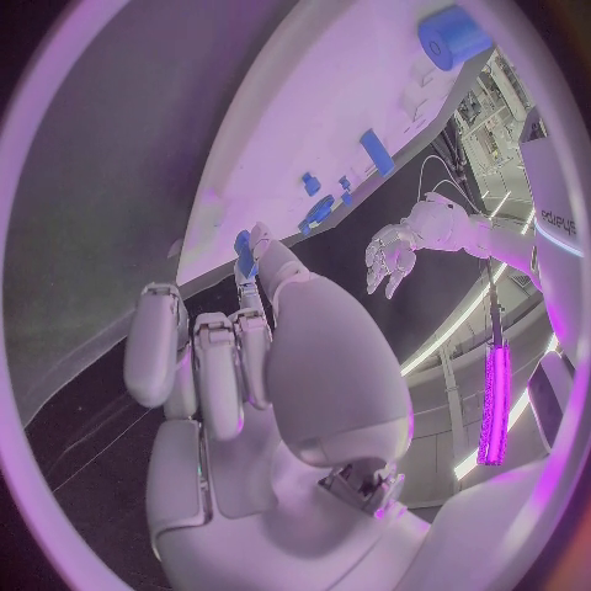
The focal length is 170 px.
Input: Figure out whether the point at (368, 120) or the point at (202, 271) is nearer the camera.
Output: The point at (368, 120) is closer.
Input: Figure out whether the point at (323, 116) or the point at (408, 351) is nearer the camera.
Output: The point at (323, 116) is closer.
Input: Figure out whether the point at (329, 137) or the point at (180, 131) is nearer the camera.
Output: The point at (180, 131) is closer.
